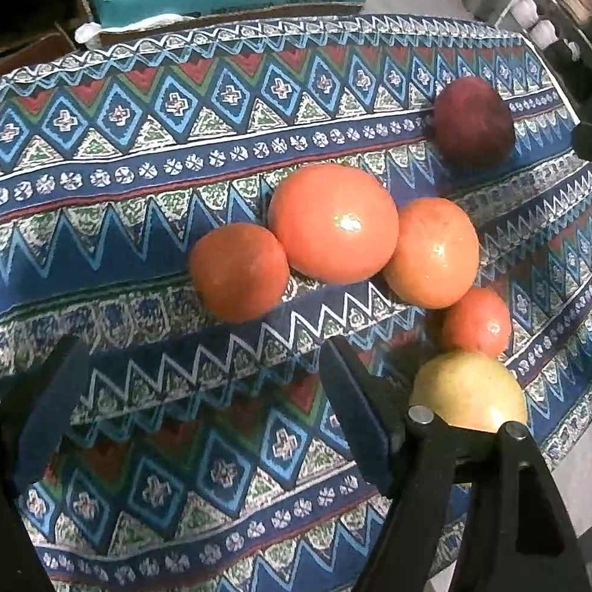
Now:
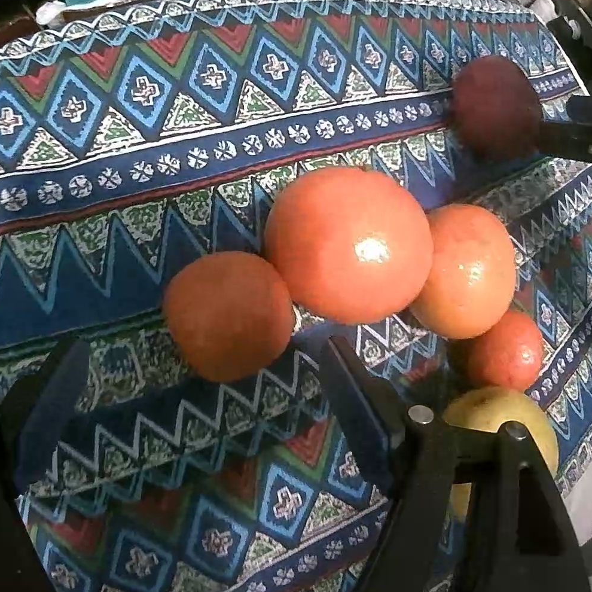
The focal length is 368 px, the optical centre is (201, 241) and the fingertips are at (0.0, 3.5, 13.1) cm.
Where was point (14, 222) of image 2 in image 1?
[70, 199]
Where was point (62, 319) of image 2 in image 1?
[106, 275]
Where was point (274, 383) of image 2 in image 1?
[274, 337]
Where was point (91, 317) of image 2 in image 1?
[130, 274]
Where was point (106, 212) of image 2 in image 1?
[144, 196]
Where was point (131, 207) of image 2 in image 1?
[164, 193]
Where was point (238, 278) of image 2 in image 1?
[246, 247]
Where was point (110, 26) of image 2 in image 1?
[148, 50]
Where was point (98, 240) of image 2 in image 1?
[137, 216]
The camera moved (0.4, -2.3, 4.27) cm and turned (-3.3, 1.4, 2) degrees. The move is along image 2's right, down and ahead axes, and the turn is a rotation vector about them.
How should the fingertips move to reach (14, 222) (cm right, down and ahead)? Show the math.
Match in image 1: (70, 199)
Lens distortion: too large to triangulate
Depth by eye ≈ 14.2 cm
Right of the camera ≈ -8.0 cm
Down from the camera ≈ -0.8 cm
From the fingertips = (right, down, depth) - fingertips = (-8.0, -0.8, 14.2) - (0.0, 3.5, 13.1) = (-8.0, -4.3, 1.1) cm
Between the fingers? no
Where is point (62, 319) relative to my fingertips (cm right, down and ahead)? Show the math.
Match in image 1: (106, 275)
Lens distortion: small
Corrected for the turn = (106, 275) rotated by (3.3, -1.4, -2) degrees = (98, 257)
Shift in y = 257 - 319 = -62 px
Pixels from centre = 257 - 241 = 16 px
Depth = (focal length × move down - pixels from centre × move ahead) / shift = (368 × (-2.3) - 16 × 4.27) / (-62) = (-846.4 - 68.32) / (-62) = -914.72 / (-62) = 14.8 cm
Right of the camera ≈ -6.0 cm
Down from the camera ≈ 3.3 cm
From the fingertips = (right, down, depth) - fingertips = (-6.0, 3.3, 14.8) - (0.0, 3.5, 13.1) = (-6.0, -0.2, 1.7) cm
Between the fingers? no
